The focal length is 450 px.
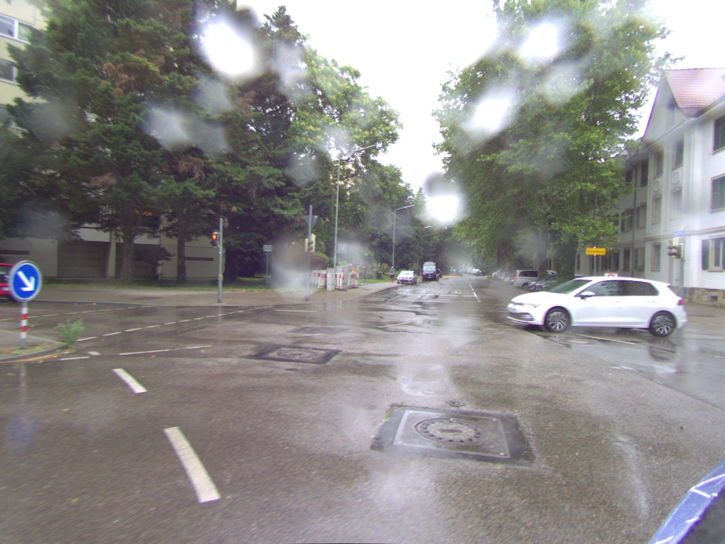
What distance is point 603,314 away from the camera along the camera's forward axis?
1161 centimetres

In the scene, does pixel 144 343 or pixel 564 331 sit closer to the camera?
pixel 144 343

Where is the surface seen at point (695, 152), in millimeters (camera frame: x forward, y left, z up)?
(25721, -18480, 6392)

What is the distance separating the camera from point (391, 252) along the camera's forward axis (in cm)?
7181

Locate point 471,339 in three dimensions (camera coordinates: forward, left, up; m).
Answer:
(9.62, -2.31, -1.38)

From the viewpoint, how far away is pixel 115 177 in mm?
22546

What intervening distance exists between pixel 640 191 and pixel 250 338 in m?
34.9

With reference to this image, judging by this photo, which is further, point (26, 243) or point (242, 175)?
point (26, 243)

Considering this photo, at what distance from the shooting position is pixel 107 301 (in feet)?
56.9

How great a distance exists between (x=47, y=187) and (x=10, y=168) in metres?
1.94

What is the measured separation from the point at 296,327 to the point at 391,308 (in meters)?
7.35

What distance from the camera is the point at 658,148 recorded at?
30.5 m

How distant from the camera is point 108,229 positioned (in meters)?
27.3

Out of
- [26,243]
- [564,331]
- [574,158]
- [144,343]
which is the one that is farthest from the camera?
[26,243]

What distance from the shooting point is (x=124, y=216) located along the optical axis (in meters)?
25.4

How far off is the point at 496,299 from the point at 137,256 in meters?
22.9

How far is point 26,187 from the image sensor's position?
23965mm

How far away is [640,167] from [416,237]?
130ft

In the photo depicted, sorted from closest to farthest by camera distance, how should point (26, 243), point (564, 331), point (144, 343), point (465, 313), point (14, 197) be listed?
point (144, 343)
point (564, 331)
point (465, 313)
point (14, 197)
point (26, 243)

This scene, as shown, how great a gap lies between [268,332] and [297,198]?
15748 mm

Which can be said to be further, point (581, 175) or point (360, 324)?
point (581, 175)

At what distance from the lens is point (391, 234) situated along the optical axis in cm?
7031

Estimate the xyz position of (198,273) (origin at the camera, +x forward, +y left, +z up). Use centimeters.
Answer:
(3817, 1410, -11)
